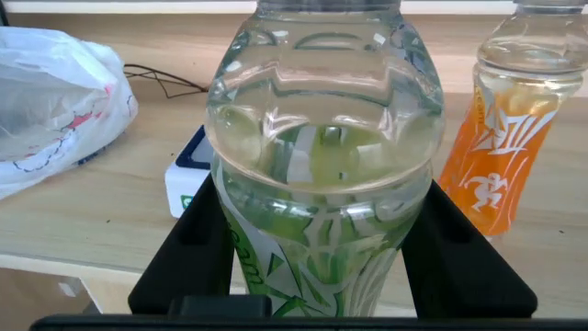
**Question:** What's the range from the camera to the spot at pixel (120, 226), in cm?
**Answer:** About 32 cm from the camera.

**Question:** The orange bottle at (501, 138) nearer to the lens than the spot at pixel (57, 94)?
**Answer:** Yes

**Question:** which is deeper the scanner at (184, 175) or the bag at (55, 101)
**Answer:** The bag is more distant.

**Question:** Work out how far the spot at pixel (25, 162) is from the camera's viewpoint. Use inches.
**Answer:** 15 in from the camera.

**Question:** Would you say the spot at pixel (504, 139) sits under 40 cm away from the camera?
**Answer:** Yes

